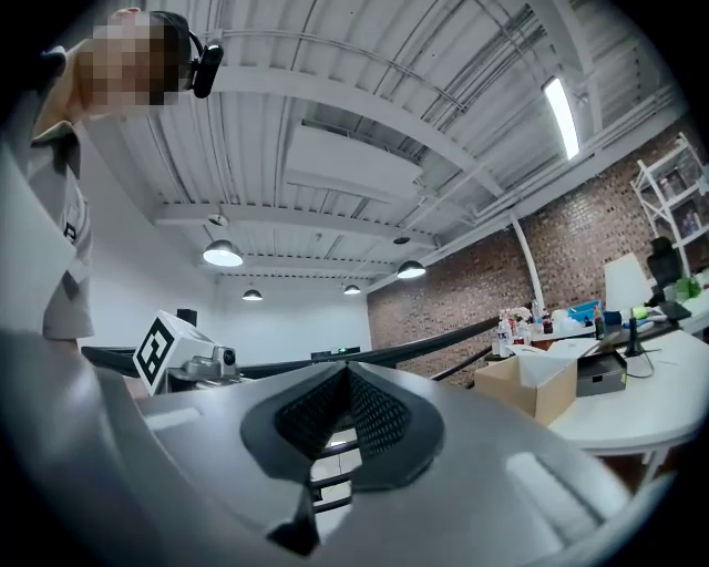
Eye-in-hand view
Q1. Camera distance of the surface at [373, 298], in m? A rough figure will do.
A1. Around 6.50 metres

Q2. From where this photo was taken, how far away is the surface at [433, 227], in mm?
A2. Around 3485 millimetres

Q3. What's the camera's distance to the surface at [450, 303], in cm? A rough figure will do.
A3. Around 346 centimetres

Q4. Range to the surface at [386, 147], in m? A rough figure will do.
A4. Around 1.49 metres

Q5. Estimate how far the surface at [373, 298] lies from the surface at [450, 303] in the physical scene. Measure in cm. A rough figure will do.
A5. Around 333 centimetres

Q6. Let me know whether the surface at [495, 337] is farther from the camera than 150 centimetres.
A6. Yes

